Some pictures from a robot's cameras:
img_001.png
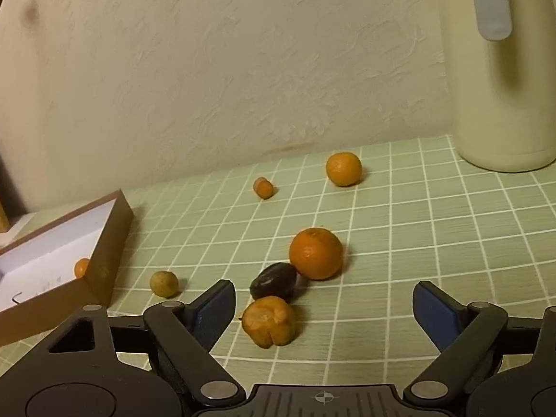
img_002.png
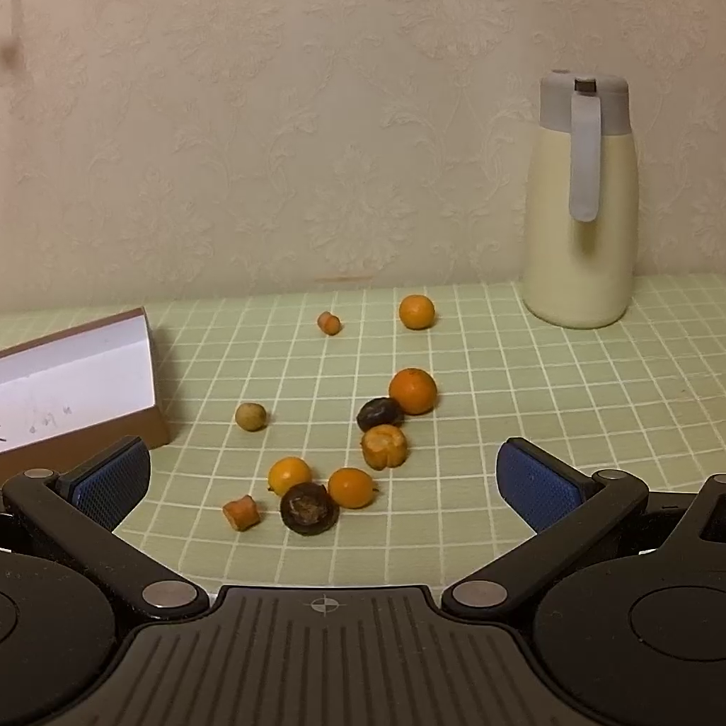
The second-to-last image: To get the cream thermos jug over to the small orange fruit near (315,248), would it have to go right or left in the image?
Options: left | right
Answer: left
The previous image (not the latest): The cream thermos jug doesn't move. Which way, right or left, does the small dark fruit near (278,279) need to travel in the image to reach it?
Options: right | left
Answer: right
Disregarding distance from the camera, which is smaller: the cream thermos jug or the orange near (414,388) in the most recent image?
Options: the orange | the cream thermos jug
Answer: the orange
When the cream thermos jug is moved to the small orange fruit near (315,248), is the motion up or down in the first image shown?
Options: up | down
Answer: down
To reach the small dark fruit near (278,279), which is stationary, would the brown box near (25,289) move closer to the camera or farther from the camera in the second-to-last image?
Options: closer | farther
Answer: closer
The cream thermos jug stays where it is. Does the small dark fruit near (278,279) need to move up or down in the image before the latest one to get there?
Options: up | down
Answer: up
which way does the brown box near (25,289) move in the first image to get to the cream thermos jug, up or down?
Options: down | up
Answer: up
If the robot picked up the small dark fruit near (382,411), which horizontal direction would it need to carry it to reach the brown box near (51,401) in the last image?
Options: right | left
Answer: left
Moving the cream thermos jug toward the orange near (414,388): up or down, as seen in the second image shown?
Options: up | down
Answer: down
